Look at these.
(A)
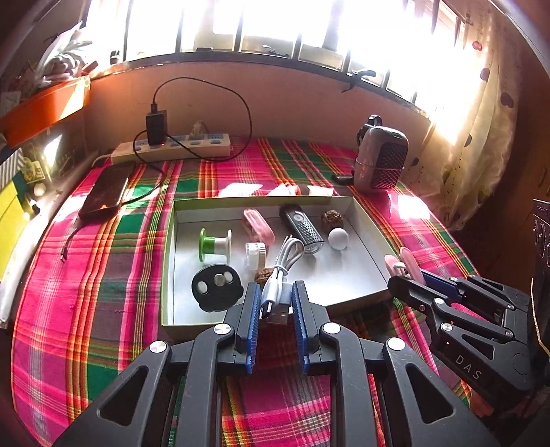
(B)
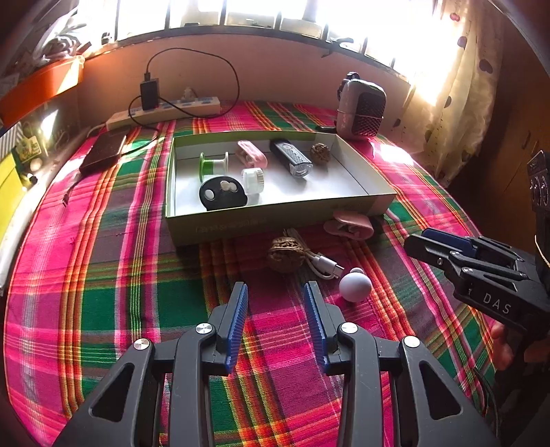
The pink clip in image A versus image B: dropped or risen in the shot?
Dropped
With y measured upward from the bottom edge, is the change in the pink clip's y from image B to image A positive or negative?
Negative
